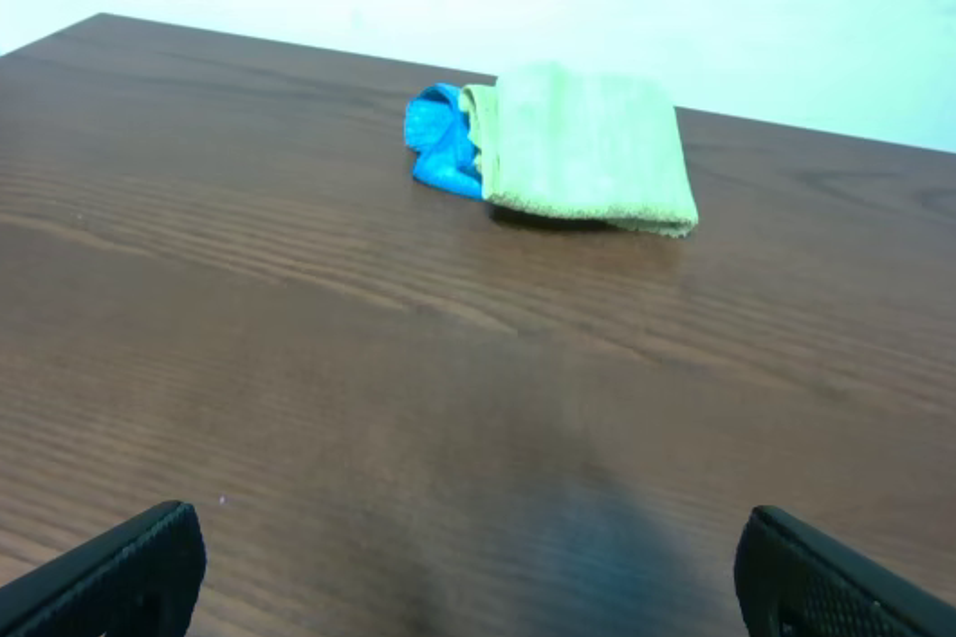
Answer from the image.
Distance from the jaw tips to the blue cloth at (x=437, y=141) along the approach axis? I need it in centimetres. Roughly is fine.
approximately 37 cm

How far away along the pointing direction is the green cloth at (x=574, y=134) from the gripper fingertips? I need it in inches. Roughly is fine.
approximately 13 in

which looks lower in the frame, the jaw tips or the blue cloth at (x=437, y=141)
the jaw tips

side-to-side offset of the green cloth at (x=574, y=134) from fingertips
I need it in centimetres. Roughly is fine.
7 cm to the right

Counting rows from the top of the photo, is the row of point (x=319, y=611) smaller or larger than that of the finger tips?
larger

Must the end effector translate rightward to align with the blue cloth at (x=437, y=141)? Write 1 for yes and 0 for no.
0

